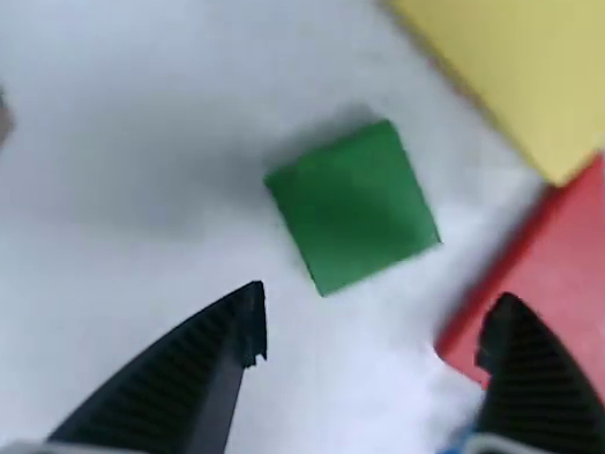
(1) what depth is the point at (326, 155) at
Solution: About 0.132 metres.
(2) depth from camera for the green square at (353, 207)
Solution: About 0.135 metres.
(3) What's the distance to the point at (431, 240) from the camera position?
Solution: About 0.138 metres.
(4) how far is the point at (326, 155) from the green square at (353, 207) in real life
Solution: About 0.015 metres.
